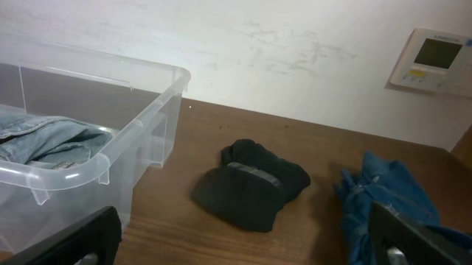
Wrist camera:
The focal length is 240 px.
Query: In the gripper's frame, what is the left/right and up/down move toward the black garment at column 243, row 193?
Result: Move the gripper 1.1 cm right and 12.3 cm down.
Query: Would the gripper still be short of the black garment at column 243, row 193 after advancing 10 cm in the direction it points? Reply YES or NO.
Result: YES
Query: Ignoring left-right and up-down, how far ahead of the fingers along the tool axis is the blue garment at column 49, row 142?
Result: About 22.2 cm.
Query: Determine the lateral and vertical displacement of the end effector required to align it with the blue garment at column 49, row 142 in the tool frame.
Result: The alignment correction needed for the blue garment at column 49, row 142 in the gripper's own frame is 25.9 cm left and 8.0 cm down.
